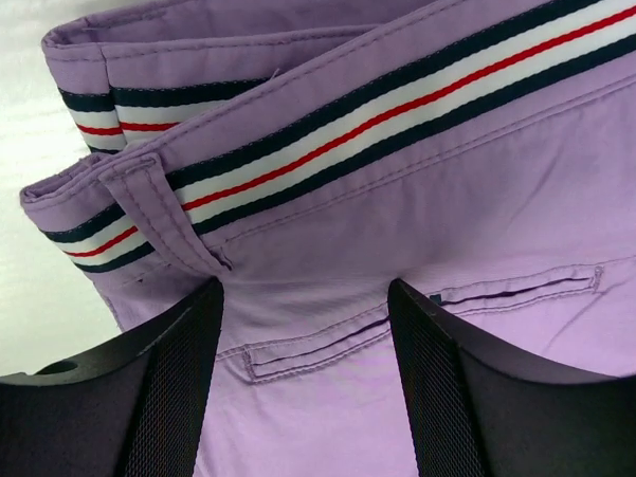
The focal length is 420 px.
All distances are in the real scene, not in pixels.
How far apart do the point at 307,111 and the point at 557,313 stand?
0.135m

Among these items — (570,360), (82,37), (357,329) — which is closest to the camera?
(82,37)

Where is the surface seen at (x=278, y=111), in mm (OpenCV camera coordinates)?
(-11, -35, 113)

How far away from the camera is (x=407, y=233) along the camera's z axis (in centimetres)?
13.9

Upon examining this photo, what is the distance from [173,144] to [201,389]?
0.071m

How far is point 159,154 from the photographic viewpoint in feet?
0.371

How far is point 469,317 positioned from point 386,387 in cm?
4.8

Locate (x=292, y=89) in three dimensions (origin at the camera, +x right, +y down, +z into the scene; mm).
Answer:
(-7, -40, 111)

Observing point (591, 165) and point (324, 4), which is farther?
point (591, 165)

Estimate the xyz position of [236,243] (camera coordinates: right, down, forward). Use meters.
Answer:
(-0.026, 0.002, 0.131)

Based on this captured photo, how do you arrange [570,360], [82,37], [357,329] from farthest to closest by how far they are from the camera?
[570,360], [357,329], [82,37]

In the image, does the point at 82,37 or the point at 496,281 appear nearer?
the point at 82,37

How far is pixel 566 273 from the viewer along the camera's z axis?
0.535 feet

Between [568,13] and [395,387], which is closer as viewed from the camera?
[568,13]

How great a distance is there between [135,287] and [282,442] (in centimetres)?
10.3

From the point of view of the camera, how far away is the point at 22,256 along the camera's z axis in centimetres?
13.4

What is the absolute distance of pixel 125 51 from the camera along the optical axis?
0.102 m

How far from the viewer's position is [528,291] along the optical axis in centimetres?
16.4

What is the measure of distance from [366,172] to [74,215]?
85 mm

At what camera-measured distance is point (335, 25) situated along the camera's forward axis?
0.366ft

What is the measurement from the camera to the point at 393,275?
0.487ft

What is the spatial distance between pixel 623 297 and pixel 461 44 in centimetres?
13.4

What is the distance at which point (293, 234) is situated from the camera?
0.133 metres
